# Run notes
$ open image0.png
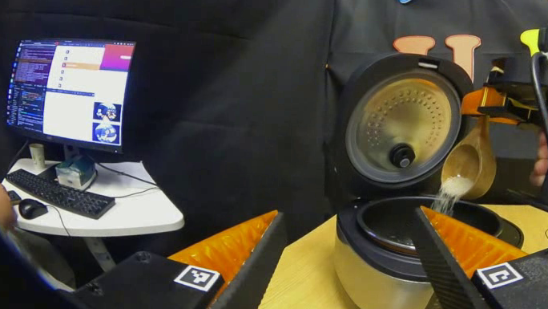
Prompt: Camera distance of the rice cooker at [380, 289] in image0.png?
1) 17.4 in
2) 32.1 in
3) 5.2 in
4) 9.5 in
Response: 4

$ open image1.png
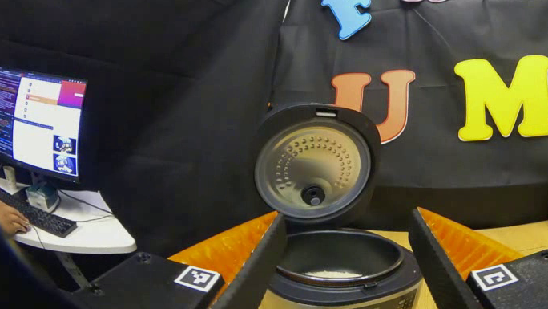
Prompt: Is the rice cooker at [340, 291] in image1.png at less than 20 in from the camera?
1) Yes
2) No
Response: 1

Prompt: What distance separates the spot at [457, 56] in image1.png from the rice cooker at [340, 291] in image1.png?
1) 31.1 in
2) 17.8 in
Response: 1

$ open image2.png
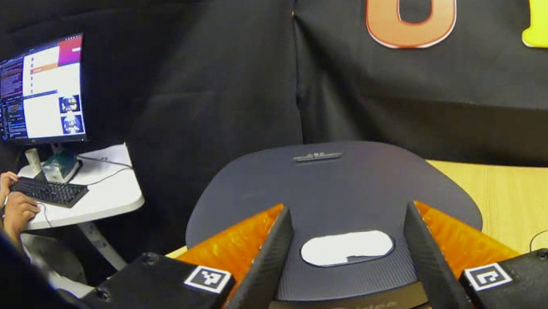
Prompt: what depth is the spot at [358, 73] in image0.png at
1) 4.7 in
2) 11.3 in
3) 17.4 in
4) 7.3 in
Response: 2

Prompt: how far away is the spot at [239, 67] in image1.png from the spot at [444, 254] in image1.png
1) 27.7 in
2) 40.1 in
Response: 2

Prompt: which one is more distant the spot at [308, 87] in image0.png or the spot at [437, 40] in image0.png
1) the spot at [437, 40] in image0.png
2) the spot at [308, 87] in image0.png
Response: 2

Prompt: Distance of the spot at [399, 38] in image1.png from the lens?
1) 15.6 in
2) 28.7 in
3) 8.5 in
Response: 2

